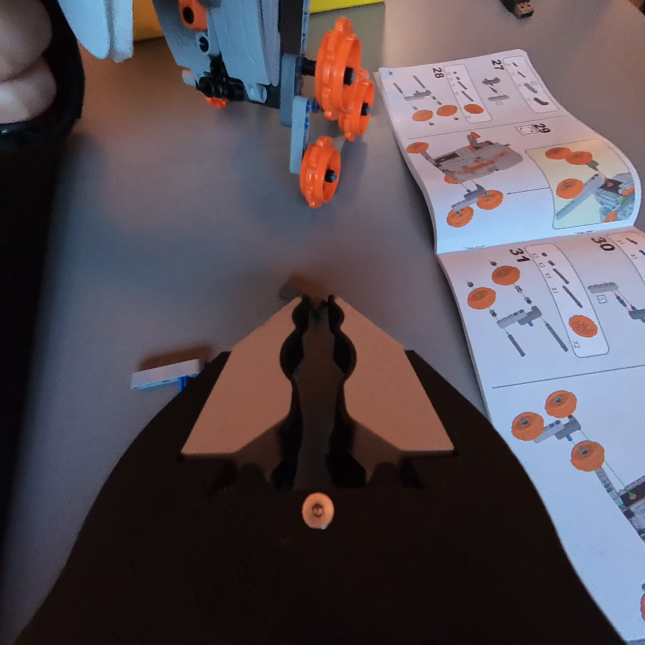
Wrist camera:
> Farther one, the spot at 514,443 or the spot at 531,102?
spot at 531,102
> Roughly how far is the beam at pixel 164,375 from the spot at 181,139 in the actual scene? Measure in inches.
7.4
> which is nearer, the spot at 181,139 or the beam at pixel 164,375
beam at pixel 164,375
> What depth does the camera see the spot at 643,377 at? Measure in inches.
5.4
